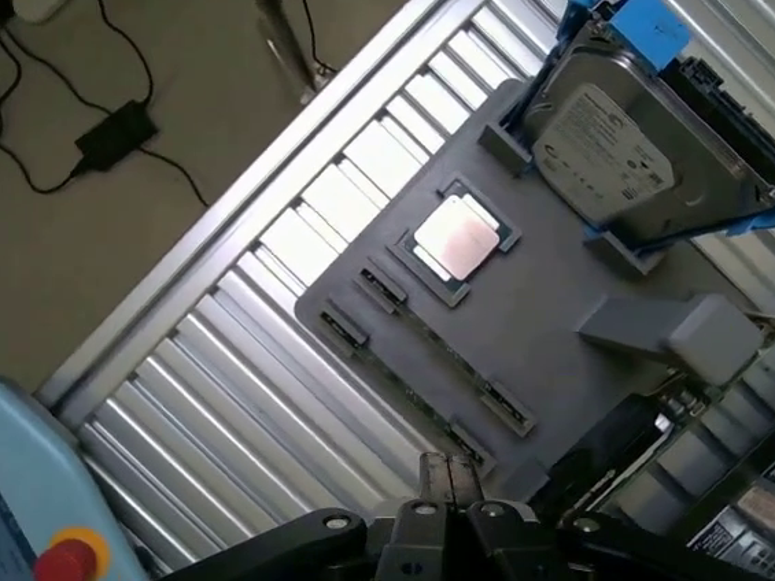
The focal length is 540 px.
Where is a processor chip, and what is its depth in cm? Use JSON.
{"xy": [456, 237], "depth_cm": 33.0}
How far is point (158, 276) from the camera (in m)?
0.35
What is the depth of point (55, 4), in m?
1.18
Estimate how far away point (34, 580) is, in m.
0.30
